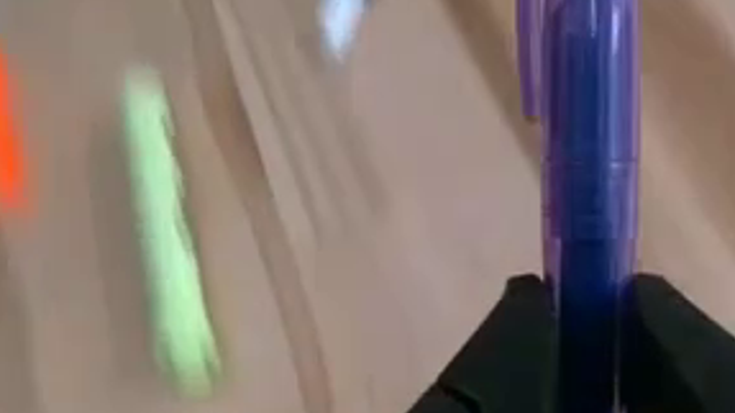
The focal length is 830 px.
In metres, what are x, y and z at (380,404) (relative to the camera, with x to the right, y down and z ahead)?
(0.005, 0.061, 0.264)

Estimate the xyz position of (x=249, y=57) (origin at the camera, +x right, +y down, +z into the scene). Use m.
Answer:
(-0.047, -0.062, 0.355)

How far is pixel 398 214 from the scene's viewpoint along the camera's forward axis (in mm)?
296

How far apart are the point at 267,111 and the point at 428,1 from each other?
80mm

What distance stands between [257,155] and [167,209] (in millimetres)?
40

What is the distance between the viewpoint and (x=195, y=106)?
35.0 cm

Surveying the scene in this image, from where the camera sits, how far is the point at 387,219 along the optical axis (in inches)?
11.66

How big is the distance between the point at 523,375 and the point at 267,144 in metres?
0.262

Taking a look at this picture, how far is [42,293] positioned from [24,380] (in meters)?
0.032

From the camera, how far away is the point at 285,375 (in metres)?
0.279

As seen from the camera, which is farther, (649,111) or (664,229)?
(649,111)

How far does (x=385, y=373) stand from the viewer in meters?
0.268

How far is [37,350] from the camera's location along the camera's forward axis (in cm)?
31.3

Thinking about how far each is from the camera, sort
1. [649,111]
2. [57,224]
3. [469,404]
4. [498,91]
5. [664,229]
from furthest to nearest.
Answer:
1. [57,224]
2. [498,91]
3. [649,111]
4. [664,229]
5. [469,404]

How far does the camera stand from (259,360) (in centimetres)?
28.4

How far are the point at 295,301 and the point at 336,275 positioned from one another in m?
0.016

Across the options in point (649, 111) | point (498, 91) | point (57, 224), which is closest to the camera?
point (649, 111)

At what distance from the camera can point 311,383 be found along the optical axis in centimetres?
27.5

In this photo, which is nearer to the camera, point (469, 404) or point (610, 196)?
point (469, 404)

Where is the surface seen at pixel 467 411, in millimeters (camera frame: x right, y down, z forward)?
(9, 17, 70)

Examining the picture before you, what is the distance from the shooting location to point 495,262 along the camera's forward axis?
0.275m

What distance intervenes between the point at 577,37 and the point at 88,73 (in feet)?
1.059

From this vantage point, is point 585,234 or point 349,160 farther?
point 349,160
